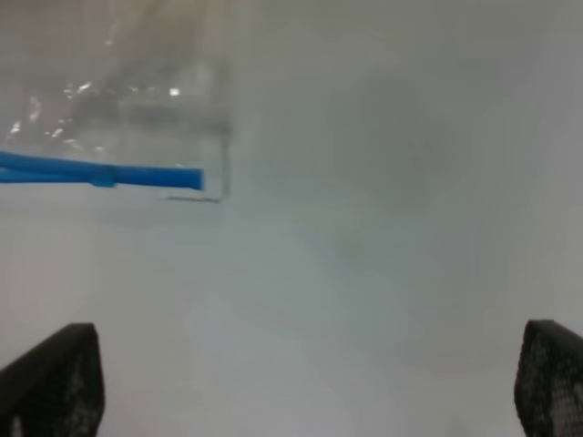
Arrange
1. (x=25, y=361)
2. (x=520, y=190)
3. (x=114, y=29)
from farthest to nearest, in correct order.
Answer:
(x=114, y=29) → (x=520, y=190) → (x=25, y=361)

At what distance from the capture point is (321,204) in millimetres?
289

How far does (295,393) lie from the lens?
282 millimetres

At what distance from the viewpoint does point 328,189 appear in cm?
28.9

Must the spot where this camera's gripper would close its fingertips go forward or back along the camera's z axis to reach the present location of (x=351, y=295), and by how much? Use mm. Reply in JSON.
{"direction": "forward", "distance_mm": 160}

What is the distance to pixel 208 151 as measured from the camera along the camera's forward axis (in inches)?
12.15

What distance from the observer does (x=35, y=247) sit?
0.33 meters

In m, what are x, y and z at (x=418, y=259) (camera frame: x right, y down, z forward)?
(0.062, 0.020, 0.274)

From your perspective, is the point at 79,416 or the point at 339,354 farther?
the point at 339,354

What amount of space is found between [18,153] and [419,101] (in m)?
0.23

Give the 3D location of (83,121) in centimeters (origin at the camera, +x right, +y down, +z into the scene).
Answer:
(-12.3, -5.8, 32.8)

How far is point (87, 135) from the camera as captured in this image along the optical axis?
32.6cm

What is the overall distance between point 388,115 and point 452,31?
5.3 cm

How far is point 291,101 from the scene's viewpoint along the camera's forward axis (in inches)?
11.81

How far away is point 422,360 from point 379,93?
0.448 ft

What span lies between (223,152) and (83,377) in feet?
0.66

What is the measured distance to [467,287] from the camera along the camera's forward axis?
0.27m

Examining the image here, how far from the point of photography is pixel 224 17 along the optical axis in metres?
0.31

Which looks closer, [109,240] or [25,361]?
[25,361]

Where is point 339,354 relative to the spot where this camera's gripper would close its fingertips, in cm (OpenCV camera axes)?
(2.0, 3.8, 15.8)

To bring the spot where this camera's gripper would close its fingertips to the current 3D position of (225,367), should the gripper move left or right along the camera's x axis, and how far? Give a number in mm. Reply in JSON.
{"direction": "left", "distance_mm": 38}

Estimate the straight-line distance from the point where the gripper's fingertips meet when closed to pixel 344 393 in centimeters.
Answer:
16.7

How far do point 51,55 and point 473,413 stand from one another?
0.31 meters

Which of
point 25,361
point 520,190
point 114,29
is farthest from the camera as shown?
point 114,29

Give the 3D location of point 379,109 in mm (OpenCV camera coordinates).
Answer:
(45, -57, 288)

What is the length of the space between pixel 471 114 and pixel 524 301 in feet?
0.31
